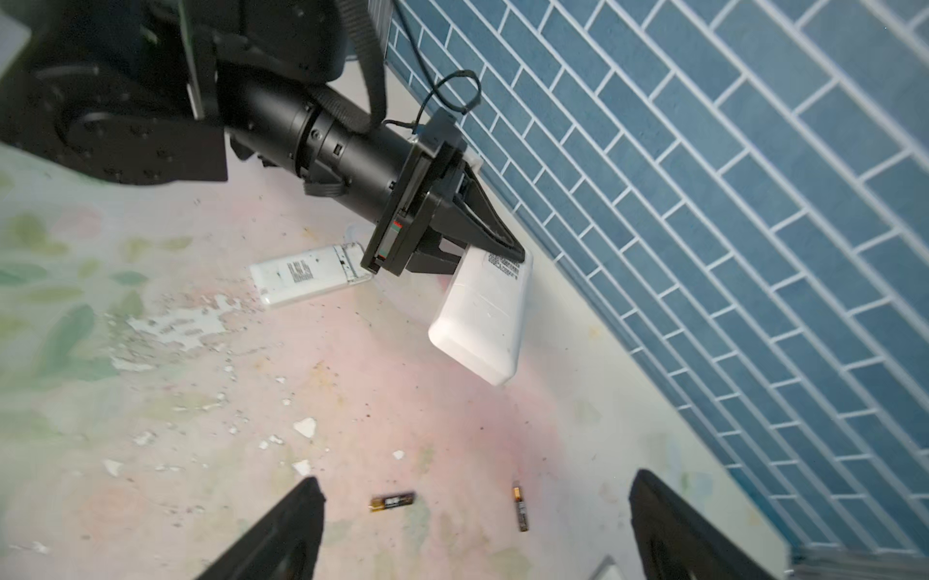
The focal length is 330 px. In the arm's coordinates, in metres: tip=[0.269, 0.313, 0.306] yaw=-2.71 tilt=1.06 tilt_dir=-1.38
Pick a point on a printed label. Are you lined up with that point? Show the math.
Printed label: at (298, 267)
Going straight down, the gripper lands at: (352, 508)
Offset right in the picture ≈ -0.106 m
Offset up in the picture ≈ 0.232 m
Picture right, in the arm's axes = (cos(yaw), sin(yaw)) = (cos(-2.71), sin(-2.71)) = (-0.908, -0.418)
Picture up, in the arm's axes = (-sin(yaw), cos(yaw)) = (0.418, -0.908)
Move = offset right × picture right + offset up × picture up = -0.106 × (-0.908, -0.418) + 0.232 × (0.418, -0.908) = (0.193, -0.166) m
Goal = tip + move = (0.269, 0.313) + (0.193, -0.166) = (0.462, 0.147) m
Distance to move = √(0.193² + (-0.166)²) = 0.255 m
Lined up (within 0.02 m)? 0.255 ≥ 0.02, so no
